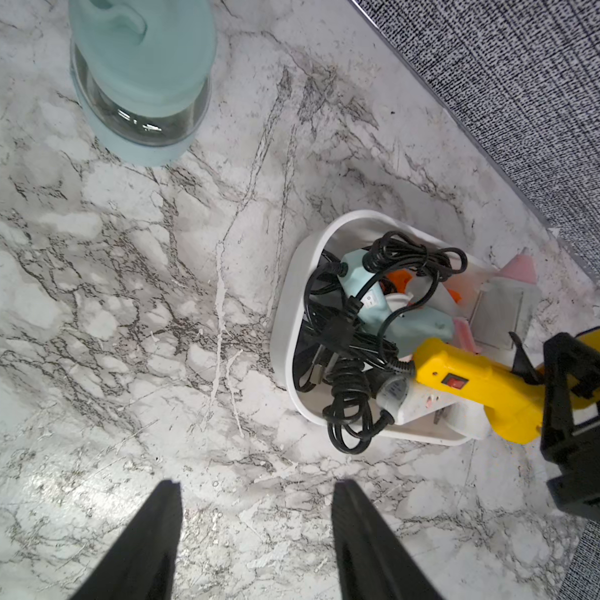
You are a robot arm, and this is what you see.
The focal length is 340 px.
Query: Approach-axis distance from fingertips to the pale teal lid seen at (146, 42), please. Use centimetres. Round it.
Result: 13 cm
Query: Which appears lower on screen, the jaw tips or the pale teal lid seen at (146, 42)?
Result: the jaw tips
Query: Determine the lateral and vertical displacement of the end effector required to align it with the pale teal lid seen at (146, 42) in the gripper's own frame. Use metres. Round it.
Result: left: 0.05 m, up: 0.12 m
